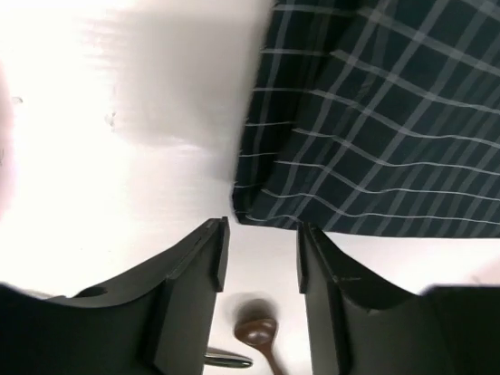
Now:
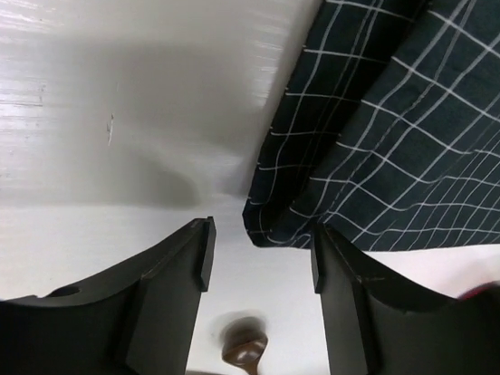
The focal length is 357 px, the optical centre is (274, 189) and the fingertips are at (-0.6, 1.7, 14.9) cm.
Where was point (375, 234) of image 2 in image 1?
[354, 216]
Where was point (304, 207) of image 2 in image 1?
[275, 187]
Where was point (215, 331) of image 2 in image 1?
[227, 309]
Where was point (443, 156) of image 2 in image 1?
[403, 140]
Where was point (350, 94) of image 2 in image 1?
[309, 87]
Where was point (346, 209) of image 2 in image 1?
[321, 192]
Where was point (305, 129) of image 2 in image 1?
[276, 119]
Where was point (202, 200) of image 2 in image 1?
[198, 184]
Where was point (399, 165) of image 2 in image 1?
[364, 149]
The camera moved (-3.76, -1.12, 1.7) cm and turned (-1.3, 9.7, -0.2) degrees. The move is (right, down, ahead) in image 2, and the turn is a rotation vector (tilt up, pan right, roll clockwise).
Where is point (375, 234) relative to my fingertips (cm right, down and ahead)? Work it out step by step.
Same point in image 1: (354, 216)
Lens distortion: small
Corrected for the turn = (354, 216) rotated by (1.3, -9.7, 0.2) degrees = (292, 207)
Parallax in x = 292 − 375 = -83 px
Pixels from centre = 292 − 274 = 18 px
Depth = (focal length × move right − pixels from centre × move ahead) ÷ parallax = (357 × (-3.76) − 18 × 1.7) ÷ (-83) = (-1342.32 − 30.6) ÷ (-83) = -1372.92 ÷ (-83) = 16.5 cm
Right of the camera = (x − centre x) × depth ÷ focal length = (375 − 274) × 16.5 ÷ 357 = 4.7 cm
Down from the camera = (y − centre y) × depth ÷ focal length = (234 − 189) × 16.5 ÷ 357 = 2.1 cm
From the fingertips = (right, down, depth) − fingertips = (4.7, 2.1, 16.5) − (-0.6, 1.7, 14.9) = (5.3, 0.4, 1.6) cm
Between the fingers? no
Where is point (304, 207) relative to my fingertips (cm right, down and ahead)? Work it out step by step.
Same point in image 1: (275, 187)
Lens distortion: small
Corrected for the turn = (275, 187) rotated by (1.3, -9.7, 0.2) degrees = (214, 179)
Parallax in x = 214 − 304 = -90 px
Pixels from centre = 214 − 274 = -60 px
Depth = (focal length × move right − pixels from centre × move ahead) ÷ parallax = (357 × (-3.76) − (-60) × 1.7) ÷ (-90) = (-1342.32 − (-102)) ÷ (-90) = -1240.32 ÷ (-90) = 13.8 cm
Right of the camera = (x − centre x) × depth ÷ focal length = (304 − 274) × 13.8 ÷ 357 = 1.2 cm
Down from the camera = (y − centre y) × depth ÷ focal length = (207 − 189) × 13.8 ÷ 357 = 0.7 cm
From the fingertips = (right, down, depth) − fingertips = (1.2, 0.7, 13.8) − (-0.6, 1.7, 14.9) = (1.8, -1.0, -1.1) cm
Between the fingers? maybe
